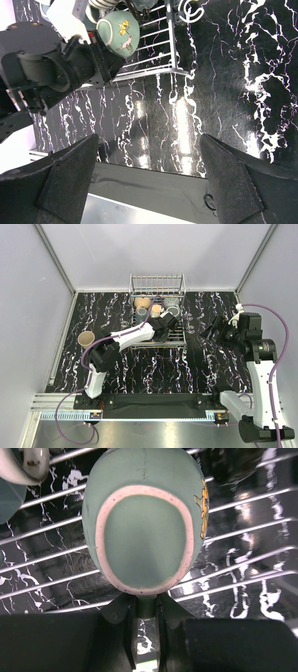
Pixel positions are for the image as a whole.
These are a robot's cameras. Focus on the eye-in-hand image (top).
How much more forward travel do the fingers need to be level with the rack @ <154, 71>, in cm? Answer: 19.3 centimeters
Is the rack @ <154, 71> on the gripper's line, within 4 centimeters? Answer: no
